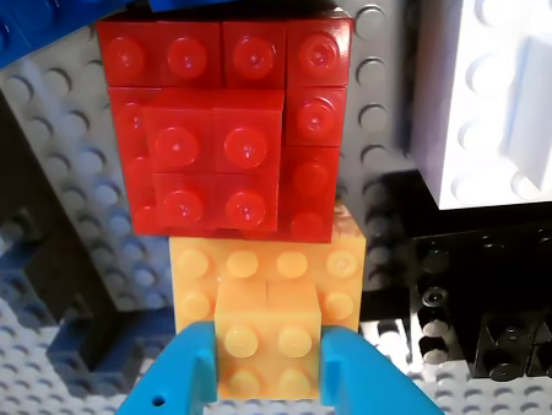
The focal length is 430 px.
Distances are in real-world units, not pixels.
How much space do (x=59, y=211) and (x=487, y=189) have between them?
0.270ft

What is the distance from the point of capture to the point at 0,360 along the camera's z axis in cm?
12.1

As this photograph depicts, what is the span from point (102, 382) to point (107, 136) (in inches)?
2.17

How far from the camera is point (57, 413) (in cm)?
13.5

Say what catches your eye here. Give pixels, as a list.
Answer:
- red brick (225, 128)
- small orange brick (268, 341)
- larger orange brick (268, 268)

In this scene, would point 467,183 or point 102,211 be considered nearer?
point 467,183

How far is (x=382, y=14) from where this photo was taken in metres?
0.070

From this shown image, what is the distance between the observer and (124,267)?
102 millimetres

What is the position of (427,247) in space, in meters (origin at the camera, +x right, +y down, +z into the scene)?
(0.024, 0.006, 0.070)

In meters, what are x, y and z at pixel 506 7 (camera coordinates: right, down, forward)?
(0.025, -0.022, 0.050)

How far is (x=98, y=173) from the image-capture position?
8.8cm

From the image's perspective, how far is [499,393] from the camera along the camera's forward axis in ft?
0.404

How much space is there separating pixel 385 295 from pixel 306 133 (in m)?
0.058

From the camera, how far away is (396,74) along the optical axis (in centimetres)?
7.6

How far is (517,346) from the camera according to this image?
0.066 meters

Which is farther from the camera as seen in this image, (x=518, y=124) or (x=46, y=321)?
(x=46, y=321)

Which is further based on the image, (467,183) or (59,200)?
(59,200)

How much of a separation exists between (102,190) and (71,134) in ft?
0.043
